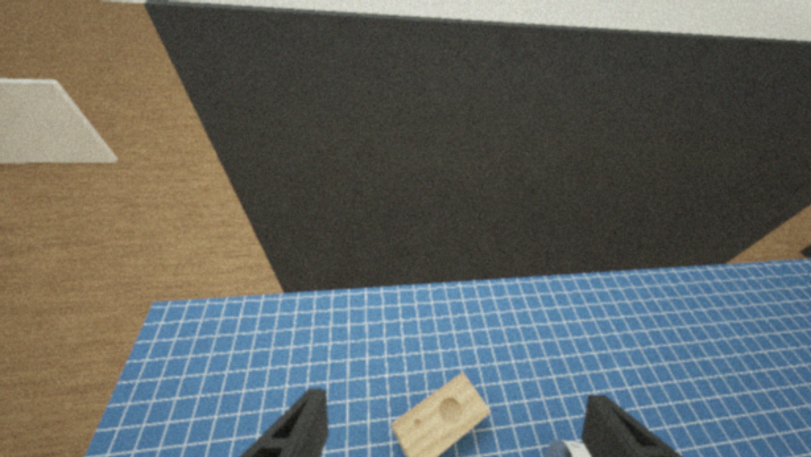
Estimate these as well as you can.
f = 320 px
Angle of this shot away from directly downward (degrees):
41°
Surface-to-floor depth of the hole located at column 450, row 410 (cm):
0.8 centimeters
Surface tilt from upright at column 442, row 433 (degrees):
90°
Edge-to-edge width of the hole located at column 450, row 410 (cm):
2.5 centimeters
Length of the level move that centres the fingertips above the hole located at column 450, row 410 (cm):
7.3 centimeters
